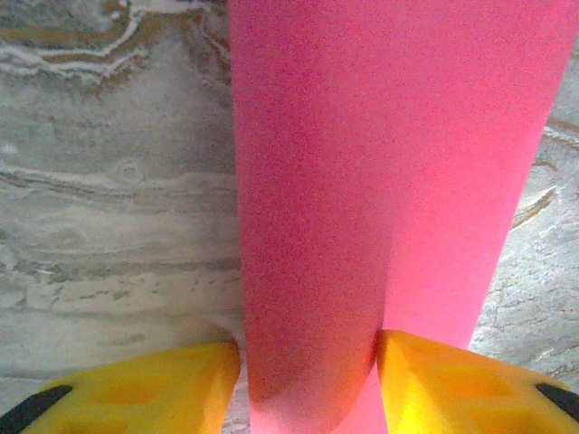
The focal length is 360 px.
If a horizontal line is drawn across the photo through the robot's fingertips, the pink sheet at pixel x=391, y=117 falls above it.
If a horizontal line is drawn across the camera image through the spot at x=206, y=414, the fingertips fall above it.
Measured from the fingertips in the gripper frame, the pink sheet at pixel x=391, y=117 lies 2 cm right, 6 cm up and 0 cm forward.
